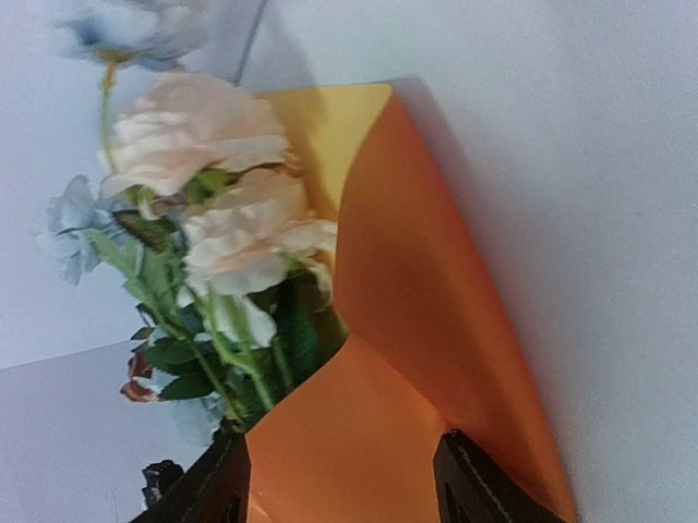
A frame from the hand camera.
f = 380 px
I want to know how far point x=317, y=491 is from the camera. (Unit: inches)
5.3
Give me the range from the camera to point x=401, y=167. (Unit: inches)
3.8
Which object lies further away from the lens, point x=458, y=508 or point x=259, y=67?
point x=259, y=67
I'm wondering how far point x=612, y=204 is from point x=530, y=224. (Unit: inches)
0.8
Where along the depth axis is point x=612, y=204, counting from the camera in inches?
2.3
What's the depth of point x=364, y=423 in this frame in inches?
4.9
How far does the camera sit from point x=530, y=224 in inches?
3.0
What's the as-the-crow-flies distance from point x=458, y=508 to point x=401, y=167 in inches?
3.6
